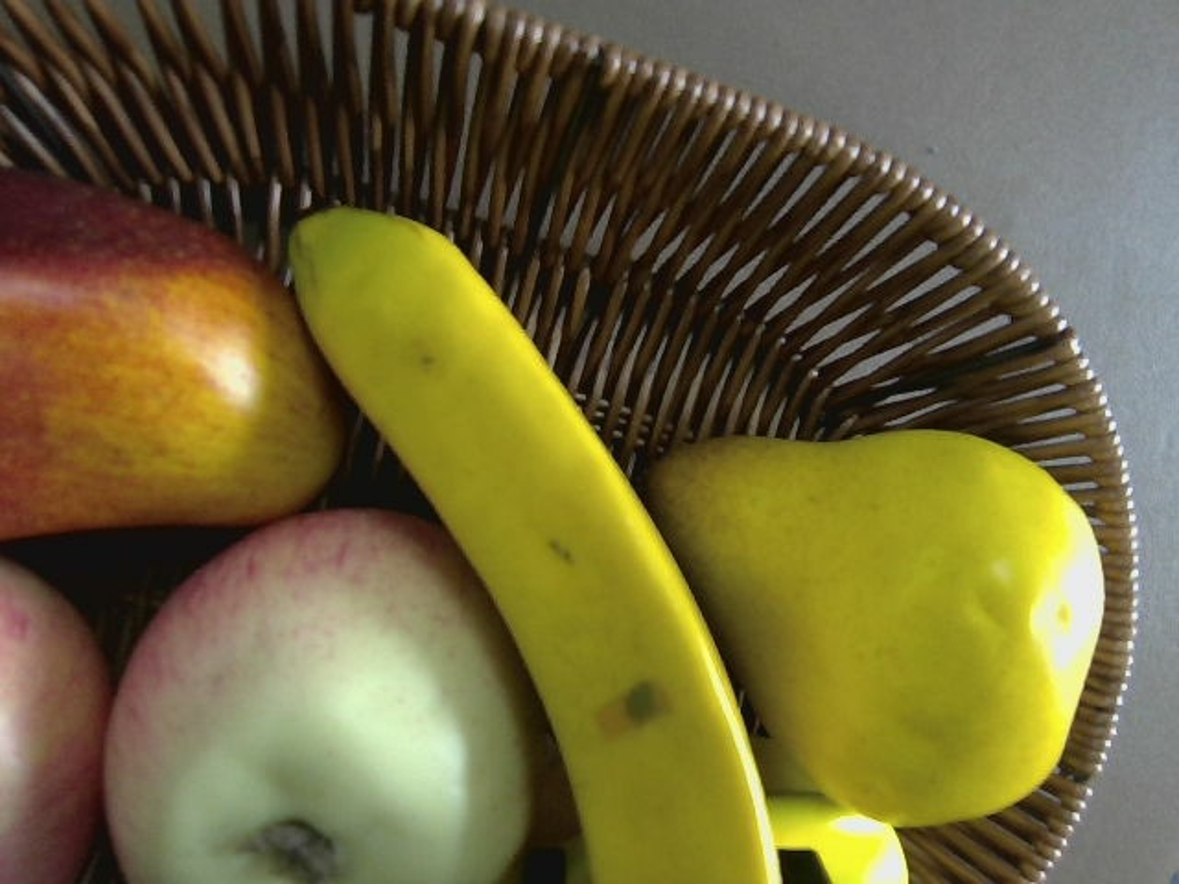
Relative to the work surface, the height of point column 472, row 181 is 0.8 inches.
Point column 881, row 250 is 1.4 inches above the work surface.
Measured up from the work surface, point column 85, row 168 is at 0.7 inches.
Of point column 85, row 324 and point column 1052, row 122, point column 1052, row 122 is lower.
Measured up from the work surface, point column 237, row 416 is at 2.2 inches.
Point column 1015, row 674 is 3.1 inches above the work surface.
